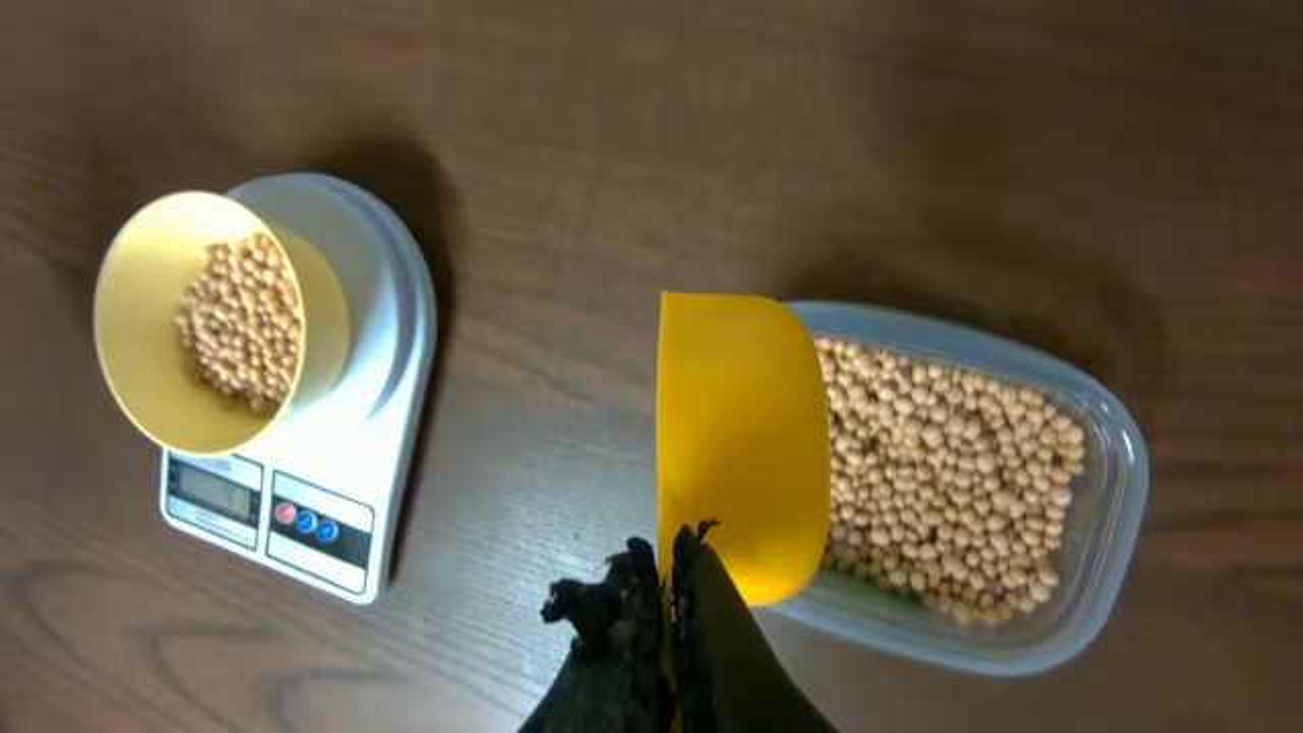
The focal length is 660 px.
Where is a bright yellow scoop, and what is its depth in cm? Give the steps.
Position in the image: (740, 379)
Opposite edges: (658, 448), (827, 448)
Span in the image = 827 - 658 = 169 px
Real span ~ 3.1 cm
Depth = focal length * real span / span in the image = 660 * 3.1 / 169 = 12.1 cm
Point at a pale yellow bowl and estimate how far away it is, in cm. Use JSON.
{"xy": [178, 410], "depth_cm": 32.1}
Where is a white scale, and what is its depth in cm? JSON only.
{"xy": [292, 501], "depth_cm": 36.6}
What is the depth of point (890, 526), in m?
0.27
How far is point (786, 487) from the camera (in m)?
0.12
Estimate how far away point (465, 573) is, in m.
0.36
